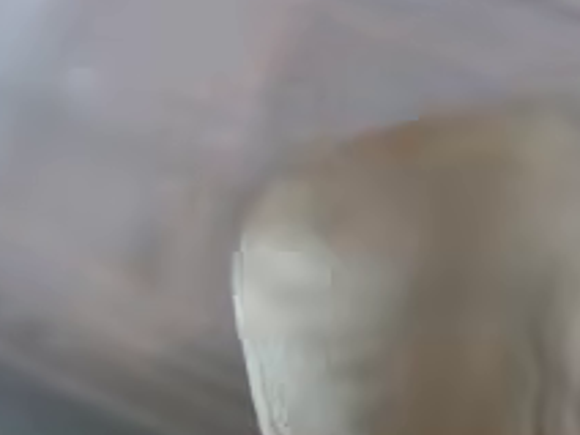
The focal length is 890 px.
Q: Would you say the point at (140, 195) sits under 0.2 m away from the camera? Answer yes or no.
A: no
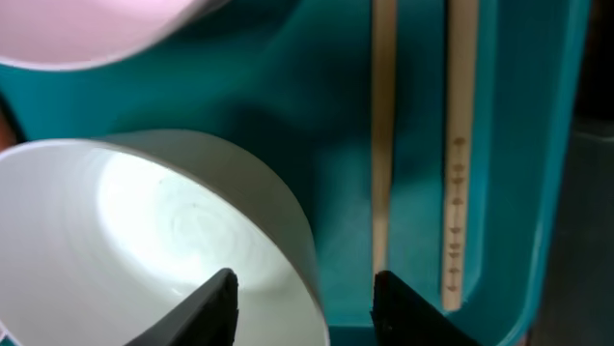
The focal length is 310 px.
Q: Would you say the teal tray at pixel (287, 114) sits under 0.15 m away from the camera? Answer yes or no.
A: yes
